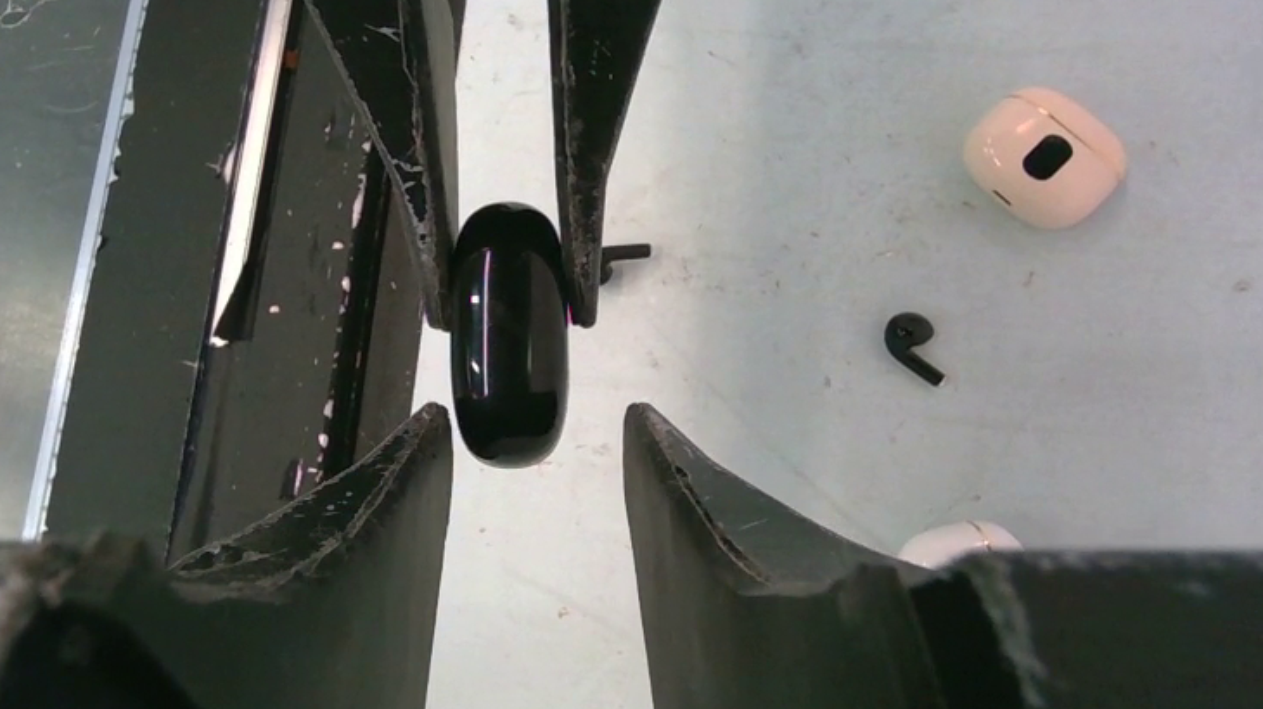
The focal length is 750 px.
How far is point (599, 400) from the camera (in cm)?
30.4
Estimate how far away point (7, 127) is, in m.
0.35
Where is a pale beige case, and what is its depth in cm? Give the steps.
Location: (1037, 113)
Endpoints: (994, 107), (1095, 209)
Size in the image = √((1095 − 994)² + (209 − 107)²) = 144 px
Physical size ≈ 5.3 cm
Distance from the camera = focal length × physical size ÷ size in the image = 750 × 5.3 ÷ 144 = 27.6 cm
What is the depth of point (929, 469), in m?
0.29
